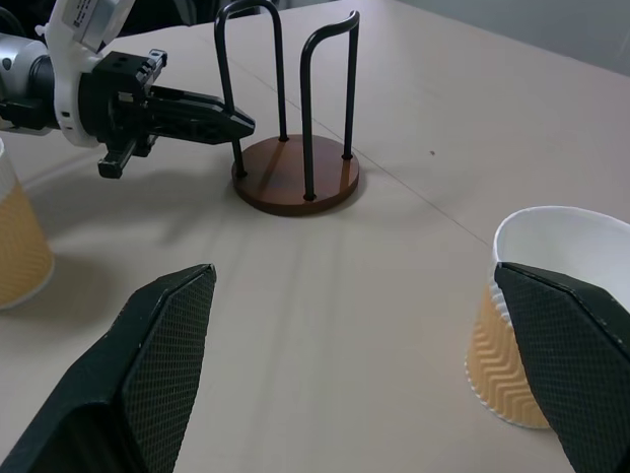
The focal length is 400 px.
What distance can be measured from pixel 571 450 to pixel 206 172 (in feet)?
1.052

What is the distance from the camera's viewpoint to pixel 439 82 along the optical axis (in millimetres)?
485

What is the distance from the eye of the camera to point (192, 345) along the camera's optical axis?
0.278ft

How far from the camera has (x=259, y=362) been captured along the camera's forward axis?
8.36 inches

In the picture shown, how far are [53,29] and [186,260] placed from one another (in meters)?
0.156

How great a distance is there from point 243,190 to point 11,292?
161 millimetres

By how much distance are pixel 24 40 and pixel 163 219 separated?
0.147m

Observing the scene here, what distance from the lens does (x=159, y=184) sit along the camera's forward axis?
330mm

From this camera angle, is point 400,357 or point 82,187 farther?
point 82,187

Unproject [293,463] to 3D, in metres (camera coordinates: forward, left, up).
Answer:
(0.176, 0.009, -0.100)

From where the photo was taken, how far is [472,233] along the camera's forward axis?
289mm

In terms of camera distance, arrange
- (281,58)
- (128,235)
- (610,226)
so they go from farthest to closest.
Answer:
(281,58)
(128,235)
(610,226)

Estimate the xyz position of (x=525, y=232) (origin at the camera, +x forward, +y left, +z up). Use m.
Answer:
(0.184, -0.097, 0.002)

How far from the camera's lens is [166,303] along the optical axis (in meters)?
0.073

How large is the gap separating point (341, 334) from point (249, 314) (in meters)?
0.055

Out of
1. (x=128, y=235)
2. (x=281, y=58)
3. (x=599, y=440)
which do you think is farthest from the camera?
(x=281, y=58)

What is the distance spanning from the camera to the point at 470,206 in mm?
312

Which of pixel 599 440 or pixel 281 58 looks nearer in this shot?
pixel 599 440

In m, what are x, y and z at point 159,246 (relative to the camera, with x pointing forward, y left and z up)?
(0.278, 0.108, -0.007)

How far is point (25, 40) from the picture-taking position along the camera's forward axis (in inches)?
10.33

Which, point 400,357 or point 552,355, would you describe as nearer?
point 552,355

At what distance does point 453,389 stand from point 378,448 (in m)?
0.051

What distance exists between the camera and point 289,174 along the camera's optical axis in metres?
0.329
